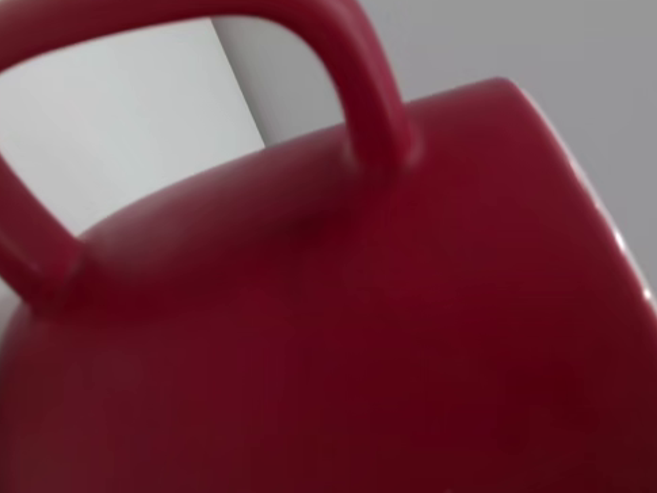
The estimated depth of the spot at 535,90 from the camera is 0.391 m.
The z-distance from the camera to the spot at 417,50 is 0.404 m.
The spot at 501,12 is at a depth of 0.398 m.
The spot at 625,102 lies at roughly 0.382 m from the camera.
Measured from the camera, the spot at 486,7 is 0.399 m away.
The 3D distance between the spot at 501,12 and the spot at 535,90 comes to 0.042 m.
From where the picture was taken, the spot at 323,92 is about 0.439 m away.
